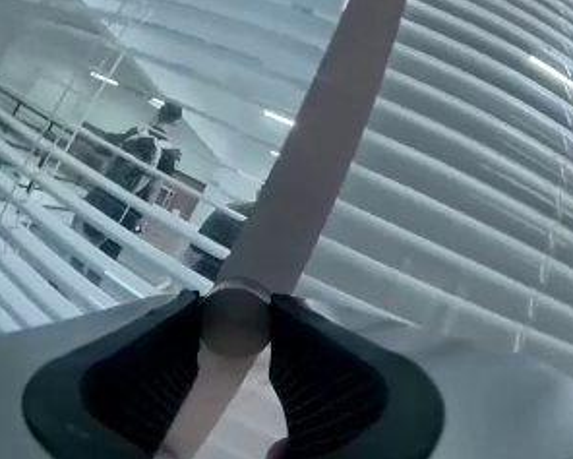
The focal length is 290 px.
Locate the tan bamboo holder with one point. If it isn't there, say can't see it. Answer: can't see it
